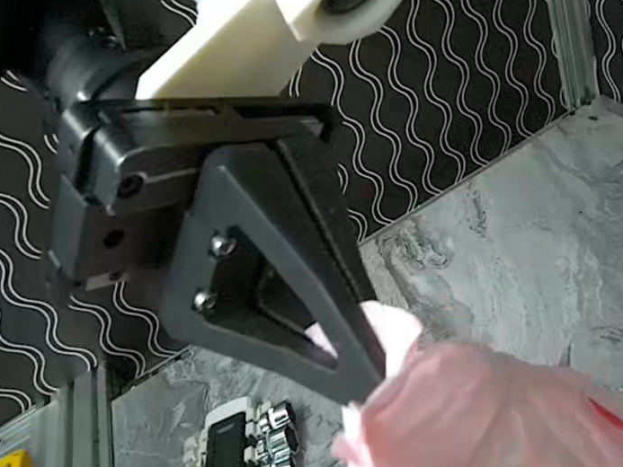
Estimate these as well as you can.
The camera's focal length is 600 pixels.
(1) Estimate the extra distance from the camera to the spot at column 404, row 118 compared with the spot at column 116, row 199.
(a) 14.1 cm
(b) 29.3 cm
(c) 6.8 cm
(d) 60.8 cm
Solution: d
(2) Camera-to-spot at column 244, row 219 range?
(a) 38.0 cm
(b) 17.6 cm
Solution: b
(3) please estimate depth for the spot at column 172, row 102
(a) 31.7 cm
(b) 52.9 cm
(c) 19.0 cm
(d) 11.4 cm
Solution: c
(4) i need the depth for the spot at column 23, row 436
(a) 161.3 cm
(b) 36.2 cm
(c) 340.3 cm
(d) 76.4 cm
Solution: d
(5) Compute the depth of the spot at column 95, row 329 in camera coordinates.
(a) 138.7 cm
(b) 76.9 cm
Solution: b
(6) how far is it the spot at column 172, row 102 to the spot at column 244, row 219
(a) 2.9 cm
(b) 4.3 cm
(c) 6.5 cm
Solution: b
